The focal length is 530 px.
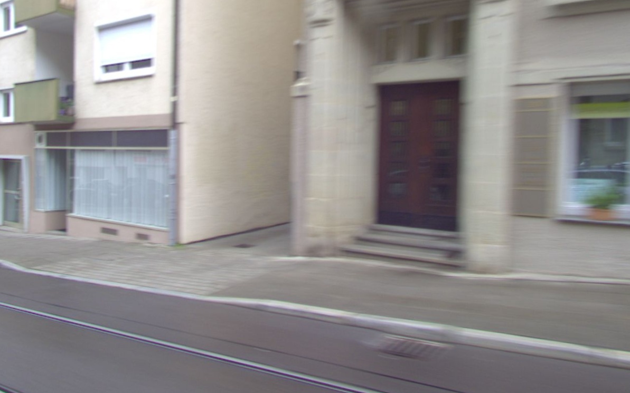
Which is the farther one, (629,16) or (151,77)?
(151,77)

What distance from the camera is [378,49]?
918 centimetres

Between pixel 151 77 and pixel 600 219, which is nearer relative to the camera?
pixel 600 219

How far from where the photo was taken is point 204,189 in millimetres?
11336

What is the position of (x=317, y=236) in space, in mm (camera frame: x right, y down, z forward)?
(11, 634, 8840)

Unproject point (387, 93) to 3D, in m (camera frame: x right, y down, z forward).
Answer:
(1.23, -1.74, 9.26)

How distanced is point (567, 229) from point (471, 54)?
2.85 m

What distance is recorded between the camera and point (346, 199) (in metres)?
8.94

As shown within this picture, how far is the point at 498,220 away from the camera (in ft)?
24.5

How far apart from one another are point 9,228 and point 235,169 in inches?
315

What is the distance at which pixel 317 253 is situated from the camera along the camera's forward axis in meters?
8.77

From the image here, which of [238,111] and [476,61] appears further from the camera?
[238,111]

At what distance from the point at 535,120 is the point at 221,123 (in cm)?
667

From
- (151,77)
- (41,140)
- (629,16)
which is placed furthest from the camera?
(41,140)

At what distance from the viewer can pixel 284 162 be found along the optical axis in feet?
45.8

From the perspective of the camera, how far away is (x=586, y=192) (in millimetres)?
7473

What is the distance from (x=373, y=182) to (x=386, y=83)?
1678 mm

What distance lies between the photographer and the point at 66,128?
12.9 metres

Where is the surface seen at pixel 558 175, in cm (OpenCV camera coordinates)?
(308, -28, 721)

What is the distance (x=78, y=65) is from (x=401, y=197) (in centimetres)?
868

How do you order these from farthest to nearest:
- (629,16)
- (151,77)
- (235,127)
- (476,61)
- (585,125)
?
(235,127)
(151,77)
(476,61)
(585,125)
(629,16)

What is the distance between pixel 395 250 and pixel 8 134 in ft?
40.0

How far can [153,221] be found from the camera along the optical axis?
453 inches
